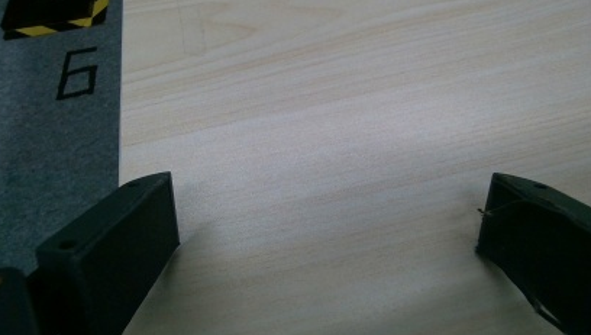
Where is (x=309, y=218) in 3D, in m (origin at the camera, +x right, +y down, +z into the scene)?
(0.005, 0.017, 0.103)

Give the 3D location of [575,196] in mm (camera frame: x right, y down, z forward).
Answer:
(92, 10, 101)

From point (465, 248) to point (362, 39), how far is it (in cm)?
9.5

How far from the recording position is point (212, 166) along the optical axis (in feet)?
0.374

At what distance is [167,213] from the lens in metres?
0.084

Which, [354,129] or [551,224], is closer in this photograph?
[551,224]

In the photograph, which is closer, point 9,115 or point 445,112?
point 445,112

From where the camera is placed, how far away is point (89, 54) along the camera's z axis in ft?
3.481

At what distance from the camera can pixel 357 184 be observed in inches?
4.24

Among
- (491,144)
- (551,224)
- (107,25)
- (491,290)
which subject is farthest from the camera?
(107,25)

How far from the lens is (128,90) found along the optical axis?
13.3 centimetres

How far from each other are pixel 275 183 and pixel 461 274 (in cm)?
6.5

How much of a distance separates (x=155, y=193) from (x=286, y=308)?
0.049 meters

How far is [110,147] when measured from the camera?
2.914ft

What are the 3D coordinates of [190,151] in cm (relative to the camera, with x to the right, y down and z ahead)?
(-3.9, -0.6, 11.7)

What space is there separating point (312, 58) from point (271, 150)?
4.7 cm

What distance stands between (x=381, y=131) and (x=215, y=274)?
7.6 centimetres

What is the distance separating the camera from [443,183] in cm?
10.6

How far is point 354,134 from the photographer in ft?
0.383

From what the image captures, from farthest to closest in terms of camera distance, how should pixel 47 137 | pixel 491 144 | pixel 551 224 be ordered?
pixel 47 137, pixel 491 144, pixel 551 224

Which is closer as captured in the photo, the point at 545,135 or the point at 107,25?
the point at 545,135

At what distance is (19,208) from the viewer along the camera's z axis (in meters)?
0.826

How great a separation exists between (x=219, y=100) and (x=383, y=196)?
74 mm
